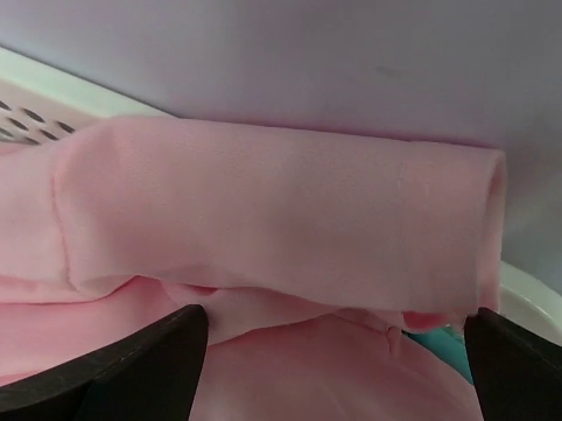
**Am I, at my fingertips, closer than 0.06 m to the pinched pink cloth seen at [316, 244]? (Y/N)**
Y

